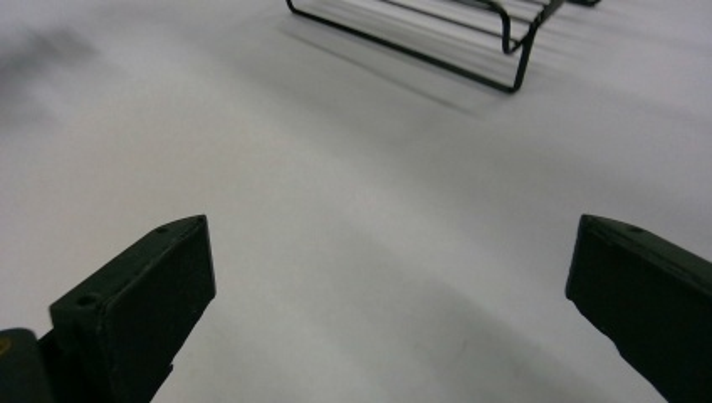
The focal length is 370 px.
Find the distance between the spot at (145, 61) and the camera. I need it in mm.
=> about 288 mm
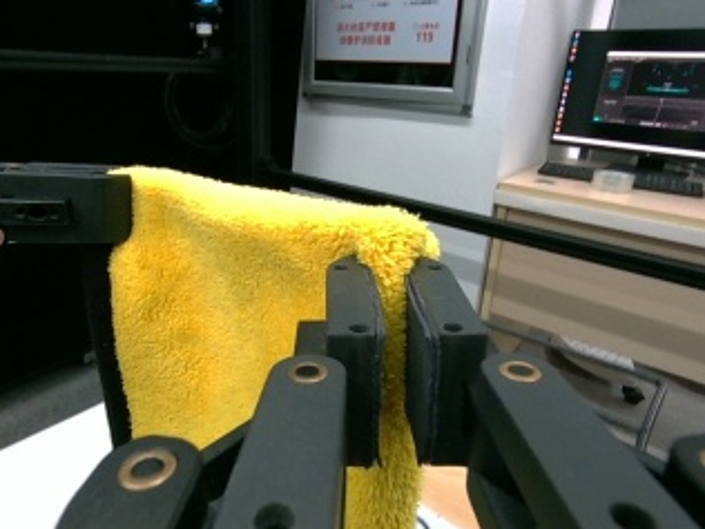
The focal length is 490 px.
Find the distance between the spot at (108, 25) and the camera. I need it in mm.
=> about 1231 mm
